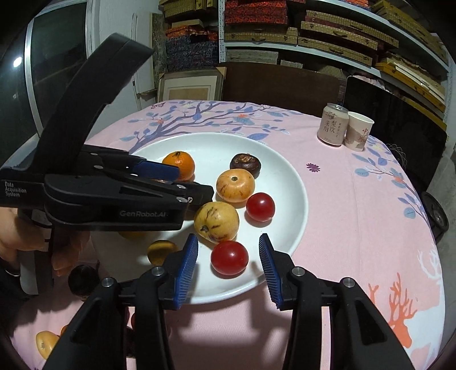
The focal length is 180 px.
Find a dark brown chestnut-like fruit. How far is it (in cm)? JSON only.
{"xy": [242, 161], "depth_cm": 23.2}
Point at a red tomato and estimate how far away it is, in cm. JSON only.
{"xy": [228, 256], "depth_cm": 13.2}
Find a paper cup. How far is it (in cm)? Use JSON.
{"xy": [360, 125], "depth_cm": 29.1}
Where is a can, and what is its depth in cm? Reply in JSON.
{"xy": [335, 118], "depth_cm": 30.4}
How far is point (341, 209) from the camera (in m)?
0.207
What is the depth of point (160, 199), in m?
0.091
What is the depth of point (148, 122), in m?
0.439
